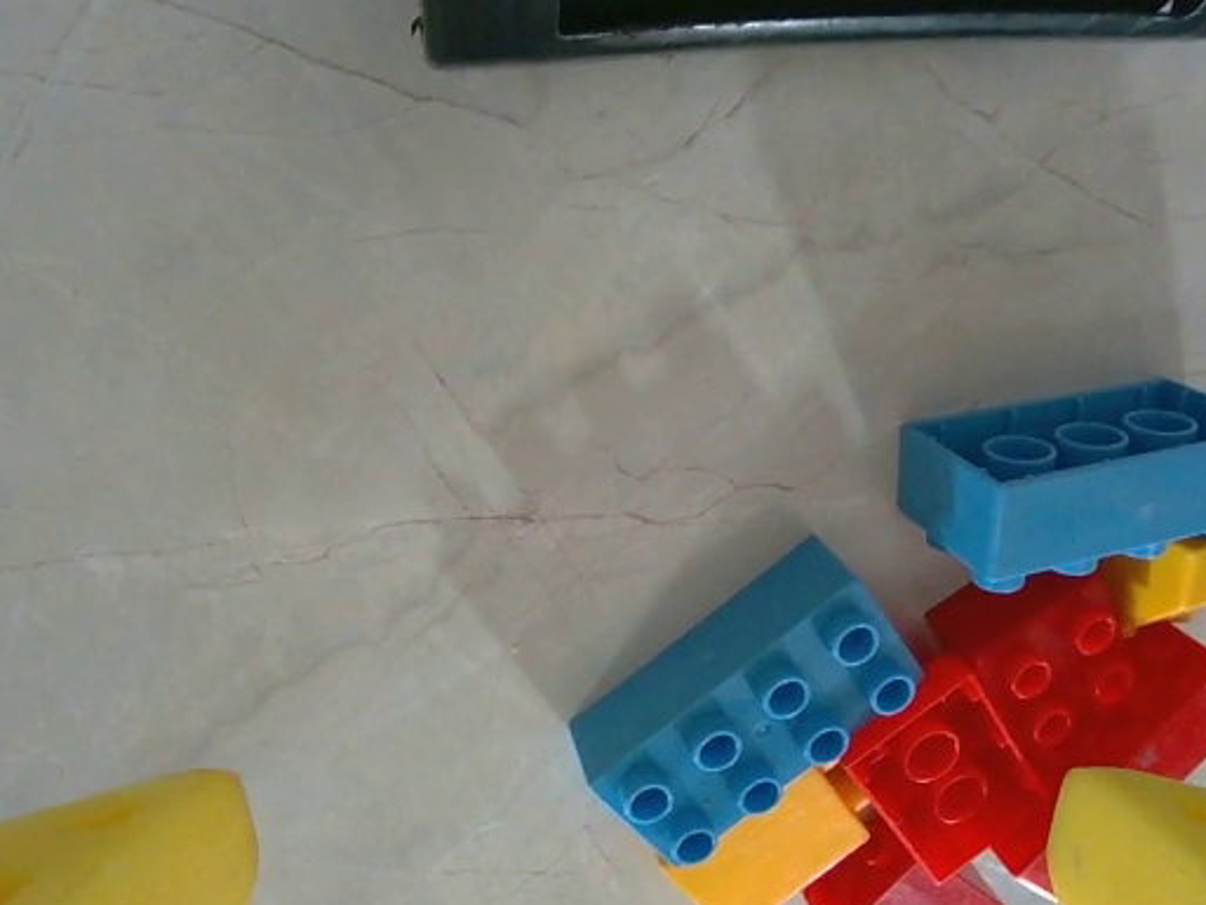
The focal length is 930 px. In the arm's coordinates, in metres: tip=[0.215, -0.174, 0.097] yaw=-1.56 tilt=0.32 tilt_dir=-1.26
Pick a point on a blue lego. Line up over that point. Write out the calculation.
Blue lego: at (692, 748)
Spot straight below the gripper: (510, 514)
Error right in the image ≈ 0.027 m
Error up in the image ≈ -0.040 m
Image right, in the arm's axes = (cos(yaw), sin(yaw)) = (cos(-1.56), sin(-1.56)) = (0.011, -1.000)
Image up, in the arm's axes = (-sin(yaw), cos(yaw)) = (1.000, 0.011)
Move = error right × image right + error up × image up = 0.027 × (0.011, -1.000) + (-0.040) × (1.000, 0.011) = (-0.040, -0.027) m
Goal = tip + move = (0.215, -0.174) + (-0.040, -0.027) = (0.175, -0.201) m
Length of the move = √((-0.040)² + (-0.027)²) = 0.048 m
Lined up before the move (within 0.02 m)? 0.048 ≥ 0.02, so no
